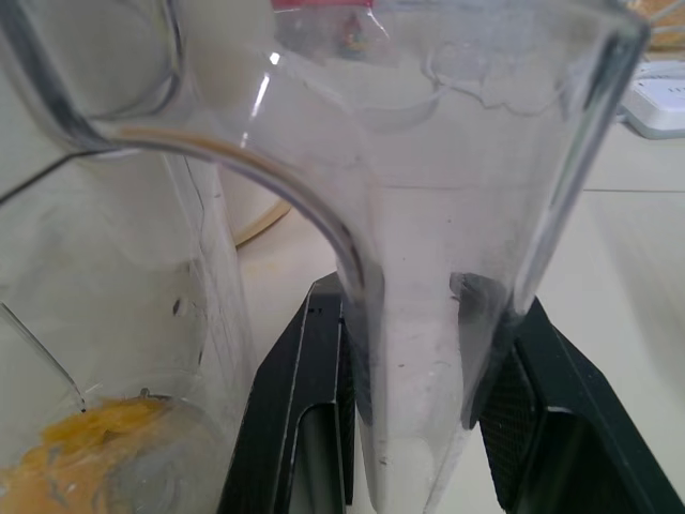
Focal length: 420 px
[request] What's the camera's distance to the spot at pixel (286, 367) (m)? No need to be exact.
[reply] around 0.06 m
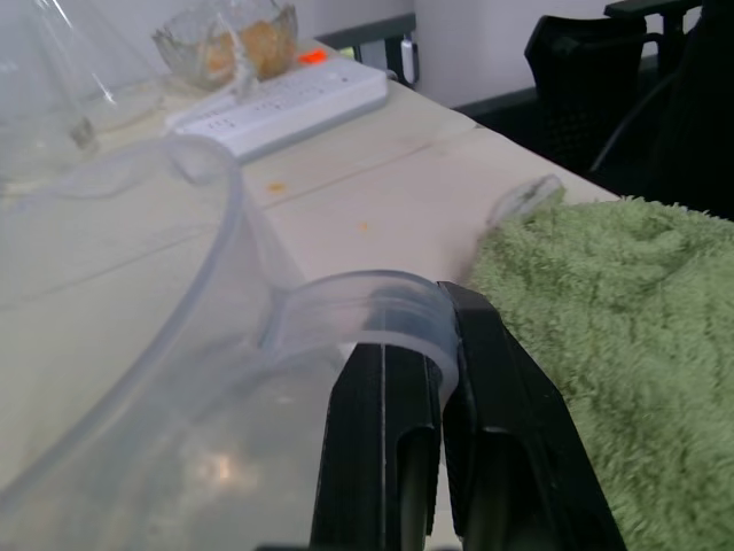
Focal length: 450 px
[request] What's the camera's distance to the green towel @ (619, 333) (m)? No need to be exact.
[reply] around 0.15 m
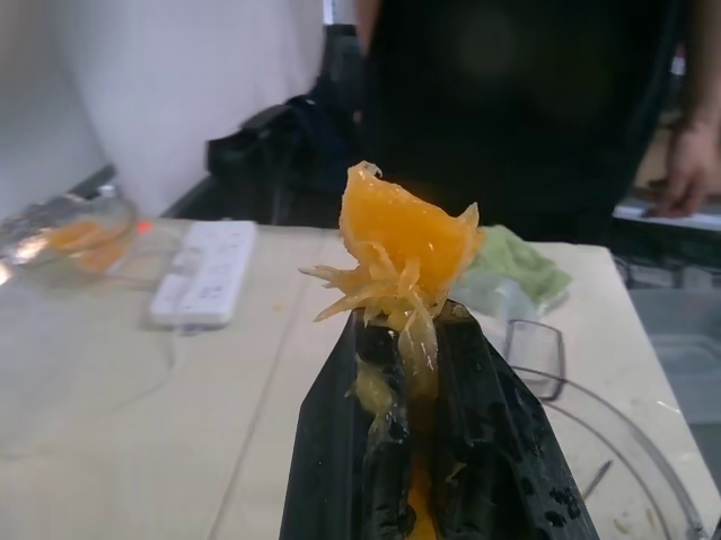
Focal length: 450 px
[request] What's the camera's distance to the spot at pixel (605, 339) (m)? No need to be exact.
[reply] around 0.46 m
